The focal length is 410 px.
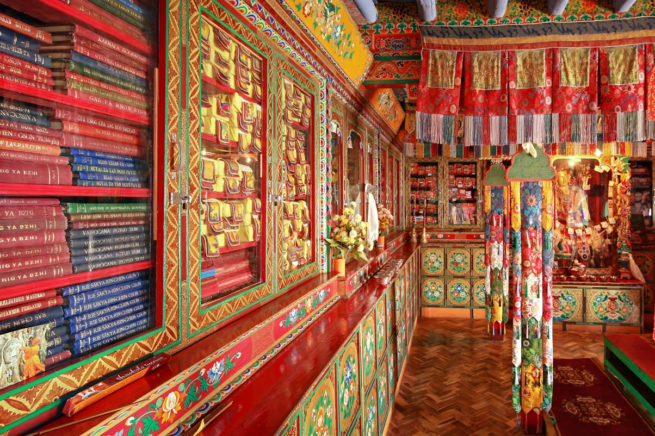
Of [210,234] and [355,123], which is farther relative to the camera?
[355,123]

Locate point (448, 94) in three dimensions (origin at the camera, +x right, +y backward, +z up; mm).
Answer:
(988, -3249, 1014)

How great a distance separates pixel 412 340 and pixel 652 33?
18.2 feet

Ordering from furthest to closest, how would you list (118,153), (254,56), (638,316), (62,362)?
1. (638,316)
2. (254,56)
3. (118,153)
4. (62,362)

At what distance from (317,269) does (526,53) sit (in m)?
2.38

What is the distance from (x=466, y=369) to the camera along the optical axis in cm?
577

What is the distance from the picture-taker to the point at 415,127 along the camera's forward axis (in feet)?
10.7

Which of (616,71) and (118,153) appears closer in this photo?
(118,153)

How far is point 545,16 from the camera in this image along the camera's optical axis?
3.09 meters

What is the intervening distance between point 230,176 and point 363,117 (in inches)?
121

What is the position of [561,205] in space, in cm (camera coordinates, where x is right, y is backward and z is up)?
(478, -805, 26)

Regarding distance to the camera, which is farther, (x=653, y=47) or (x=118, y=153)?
(x=653, y=47)

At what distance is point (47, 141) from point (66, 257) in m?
0.31

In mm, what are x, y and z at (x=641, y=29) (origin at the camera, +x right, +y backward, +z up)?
(2442, -2974, 1468)

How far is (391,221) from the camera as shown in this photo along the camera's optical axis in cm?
639

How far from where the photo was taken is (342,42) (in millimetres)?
3190

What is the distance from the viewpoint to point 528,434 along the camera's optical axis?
4.10 m

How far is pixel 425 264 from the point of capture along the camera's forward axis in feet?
28.3

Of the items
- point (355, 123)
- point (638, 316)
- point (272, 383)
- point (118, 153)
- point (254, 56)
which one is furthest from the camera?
point (638, 316)

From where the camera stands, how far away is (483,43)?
317 centimetres

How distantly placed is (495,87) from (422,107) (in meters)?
0.61

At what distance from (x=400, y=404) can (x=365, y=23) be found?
412 centimetres

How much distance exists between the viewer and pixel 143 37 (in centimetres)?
138
